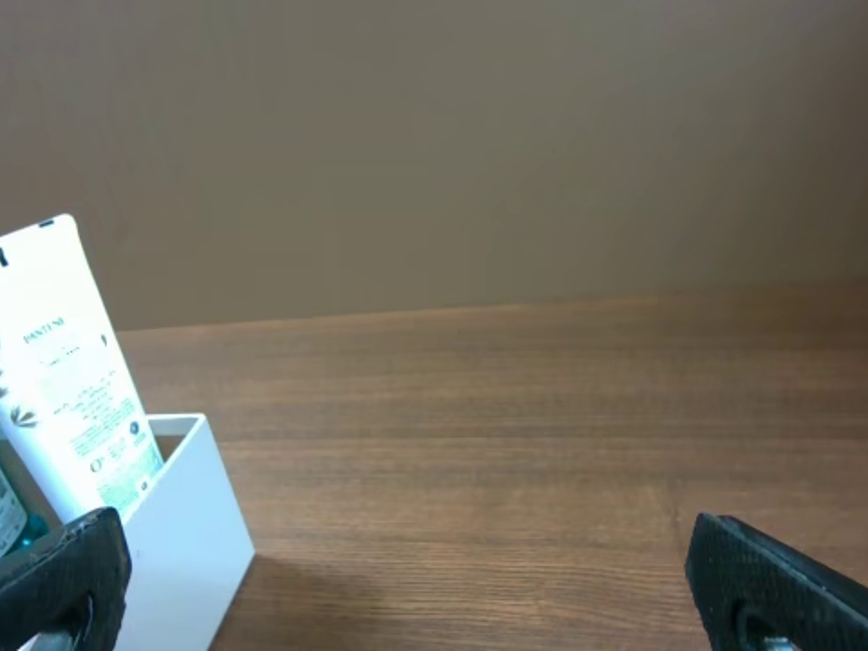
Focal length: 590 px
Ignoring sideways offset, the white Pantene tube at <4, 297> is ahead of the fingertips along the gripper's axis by 14.6 centimetres.
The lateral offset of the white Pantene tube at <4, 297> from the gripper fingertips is 17.1 centimetres to the left.
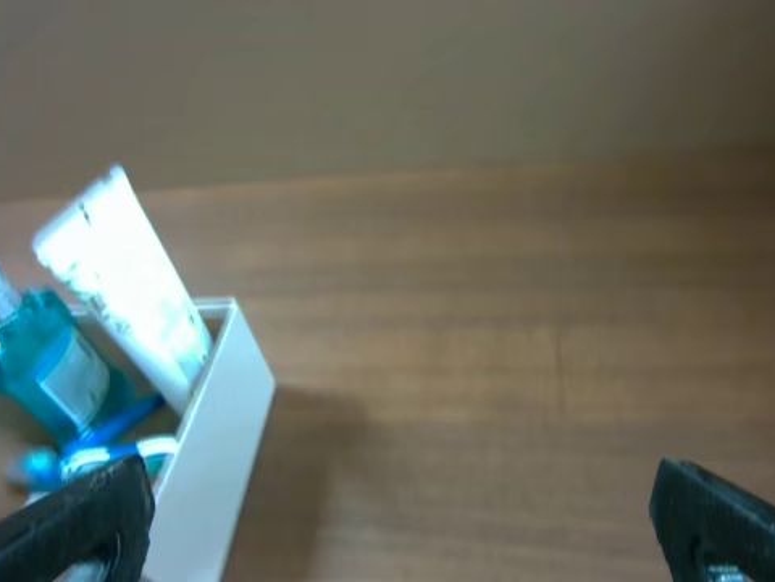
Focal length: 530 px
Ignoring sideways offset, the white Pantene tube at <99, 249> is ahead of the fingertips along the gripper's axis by 20.8 centimetres.
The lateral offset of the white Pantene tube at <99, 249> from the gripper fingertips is 18.3 centimetres to the left.
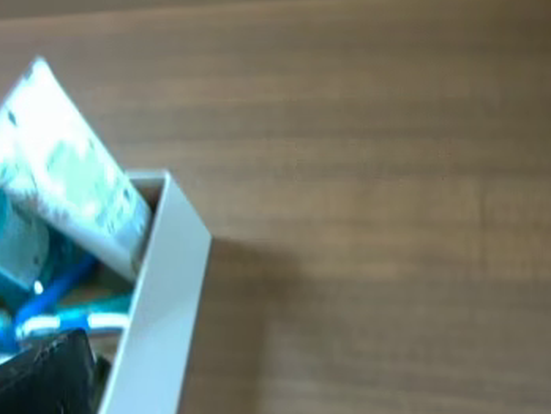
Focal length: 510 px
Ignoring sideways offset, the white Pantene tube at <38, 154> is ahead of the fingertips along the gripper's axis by 19.7 centimetres.
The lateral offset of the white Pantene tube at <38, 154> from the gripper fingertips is 18.2 centimetres to the left.
